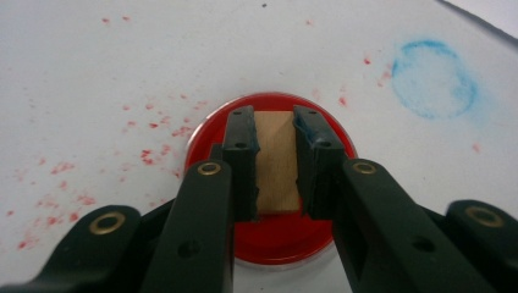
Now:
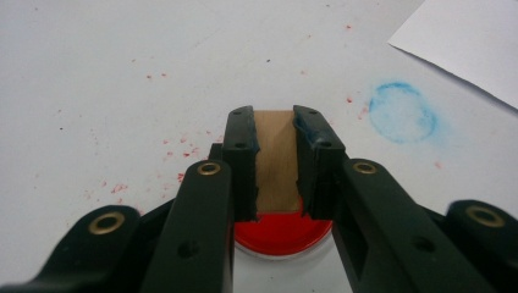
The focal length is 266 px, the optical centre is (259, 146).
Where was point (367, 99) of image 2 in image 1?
[389, 60]
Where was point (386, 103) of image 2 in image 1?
[414, 66]
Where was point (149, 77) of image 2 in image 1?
[106, 20]
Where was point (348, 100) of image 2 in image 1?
[366, 61]
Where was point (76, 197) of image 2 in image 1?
[2, 178]
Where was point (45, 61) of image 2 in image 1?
out of view
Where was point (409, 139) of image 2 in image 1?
[442, 114]
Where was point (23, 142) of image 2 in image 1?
out of view
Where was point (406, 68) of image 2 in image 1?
[440, 23]
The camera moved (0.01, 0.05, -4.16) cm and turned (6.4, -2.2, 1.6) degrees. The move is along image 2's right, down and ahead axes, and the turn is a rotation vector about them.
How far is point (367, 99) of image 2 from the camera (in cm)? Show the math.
Same point in image 1: (389, 60)
Lens distortion: small
Without the rotation = (389, 60) rotated by (-6.4, 2.2, -1.6) degrees = (396, 87)
Shift in x = 396 - 367 = 29 px
Pixels from centre = 396 - 259 = 137 px
Depth = (focal length * move right - pixels from centre * move ahead) / shift = (266 * 0.01 - 137 * (-4.16)) / 29 = (2.66 - (-569.92)) / 29 = 572.58 / 29 = 19.7 cm
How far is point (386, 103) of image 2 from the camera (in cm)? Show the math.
Same point in image 1: (414, 66)
Lens distortion: small
Without the rotation = (414, 66) rotated by (-6.4, 2.2, -1.6) degrees = (422, 92)
Shift in x = 422 - 386 = 36 px
Pixels from centre = 422 - 259 = 163 px
Depth = (focal length * move right - pixels from centre * move ahead) / shift = (266 * 0.01 - 163 * (-4.16)) / 36 = (2.66 - (-678.08)) / 36 = 680.74 / 36 = 18.9 cm
